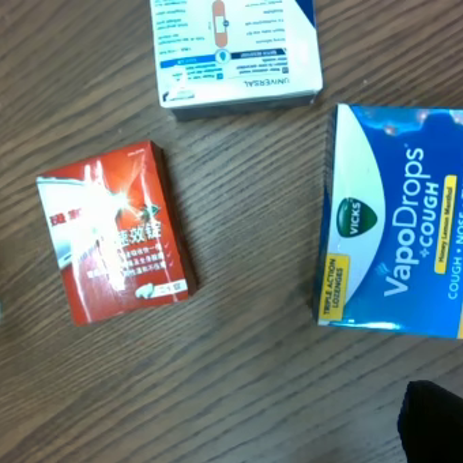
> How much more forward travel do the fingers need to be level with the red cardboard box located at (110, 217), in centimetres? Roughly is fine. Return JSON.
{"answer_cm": 15}
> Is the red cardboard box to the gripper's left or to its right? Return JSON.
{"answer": "left"}
